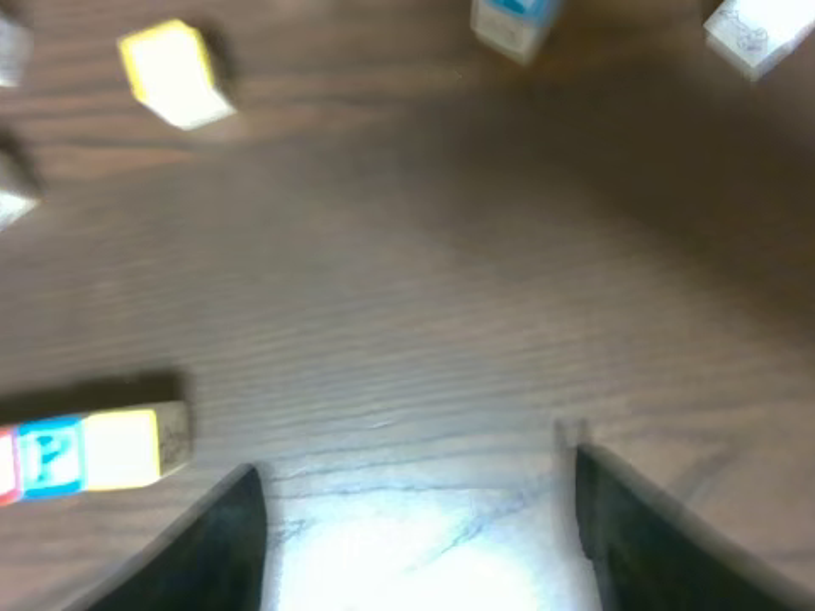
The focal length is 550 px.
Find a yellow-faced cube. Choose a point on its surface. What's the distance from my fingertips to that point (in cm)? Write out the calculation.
Where the fingertips would meet: at (407, 505), depth ≈ 9.5 cm
Yellow-faced cube: at (136, 440), depth ≈ 22.7 cm
Ahead = object depth − fingertip depth = 22.7 − 9.5 = 13.2 cm
Right of the fingertips ≈ -11.3 cm
Down from the fingertips ≈ 2.2 cm
Straight-line distance = √(ahead² + right² + down²) = √(13.2² + (-11.3)² + 2.2²) = 17.5 cm
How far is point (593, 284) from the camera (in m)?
0.252
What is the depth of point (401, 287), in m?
0.256
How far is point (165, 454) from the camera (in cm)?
23.4
